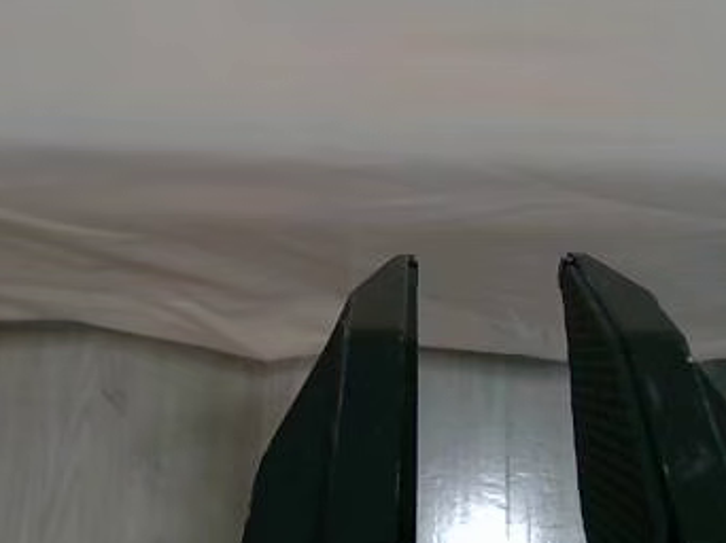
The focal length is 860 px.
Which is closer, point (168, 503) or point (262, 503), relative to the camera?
point (262, 503)

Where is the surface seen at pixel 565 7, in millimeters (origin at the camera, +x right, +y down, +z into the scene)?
(87, -113, 355)

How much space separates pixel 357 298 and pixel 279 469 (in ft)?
0.08

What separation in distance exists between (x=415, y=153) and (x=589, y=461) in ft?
0.87

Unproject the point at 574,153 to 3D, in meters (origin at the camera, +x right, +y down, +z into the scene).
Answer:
(0.087, -0.048, 0.344)

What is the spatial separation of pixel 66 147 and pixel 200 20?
77mm

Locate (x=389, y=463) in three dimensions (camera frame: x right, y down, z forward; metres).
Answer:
(0.002, 0.016, 0.074)

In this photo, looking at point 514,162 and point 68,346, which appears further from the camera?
point 68,346

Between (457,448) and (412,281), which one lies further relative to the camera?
(457,448)

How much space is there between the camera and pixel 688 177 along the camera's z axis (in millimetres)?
345

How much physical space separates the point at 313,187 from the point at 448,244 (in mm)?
71

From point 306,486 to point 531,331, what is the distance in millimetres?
435

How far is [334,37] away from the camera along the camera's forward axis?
356 mm

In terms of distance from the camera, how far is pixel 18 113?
0.35m

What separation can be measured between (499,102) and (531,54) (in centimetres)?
2.6

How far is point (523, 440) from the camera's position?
2.369 ft

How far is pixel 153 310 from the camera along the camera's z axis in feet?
1.64

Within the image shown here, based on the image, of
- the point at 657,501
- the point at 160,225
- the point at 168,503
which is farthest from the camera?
the point at 168,503

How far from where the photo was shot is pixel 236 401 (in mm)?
740

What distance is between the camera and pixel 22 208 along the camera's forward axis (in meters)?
0.39

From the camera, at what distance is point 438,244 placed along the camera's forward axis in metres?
0.39

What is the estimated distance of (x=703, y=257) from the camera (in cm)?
39.0

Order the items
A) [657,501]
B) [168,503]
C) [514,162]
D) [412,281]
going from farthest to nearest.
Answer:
[168,503] > [514,162] > [412,281] > [657,501]
